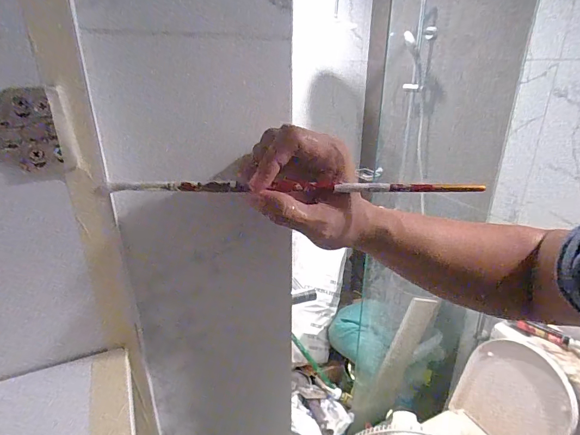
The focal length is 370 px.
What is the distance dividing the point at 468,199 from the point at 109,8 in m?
1.624

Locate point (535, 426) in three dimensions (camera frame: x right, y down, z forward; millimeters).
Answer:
(898, 765, 1338)

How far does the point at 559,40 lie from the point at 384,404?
5.249 feet

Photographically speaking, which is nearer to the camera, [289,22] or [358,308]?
[289,22]

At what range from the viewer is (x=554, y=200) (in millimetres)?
1274

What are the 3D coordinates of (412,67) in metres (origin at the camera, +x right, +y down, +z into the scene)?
(0.586, -0.722, 1.752)

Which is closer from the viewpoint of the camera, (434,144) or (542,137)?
(542,137)

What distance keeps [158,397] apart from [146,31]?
0.346m

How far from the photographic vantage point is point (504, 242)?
0.374 m

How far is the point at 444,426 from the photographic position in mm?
1381

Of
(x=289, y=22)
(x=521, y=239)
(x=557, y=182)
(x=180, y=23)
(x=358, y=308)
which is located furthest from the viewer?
(x=358, y=308)

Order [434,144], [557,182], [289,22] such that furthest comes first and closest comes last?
[434,144] → [557,182] → [289,22]

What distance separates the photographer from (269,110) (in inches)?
12.81

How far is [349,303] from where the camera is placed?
6.210ft

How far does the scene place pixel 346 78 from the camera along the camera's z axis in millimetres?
2262

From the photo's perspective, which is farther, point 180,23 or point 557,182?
point 557,182

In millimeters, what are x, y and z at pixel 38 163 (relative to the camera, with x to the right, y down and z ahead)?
(-167, -36, 242)

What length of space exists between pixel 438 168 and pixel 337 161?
157.7 cm

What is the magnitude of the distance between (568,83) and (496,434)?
1.281 meters

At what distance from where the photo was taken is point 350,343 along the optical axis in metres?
1.744

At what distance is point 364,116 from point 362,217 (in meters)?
1.867

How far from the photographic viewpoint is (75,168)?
0.251 meters

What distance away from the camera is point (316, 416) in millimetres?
1630
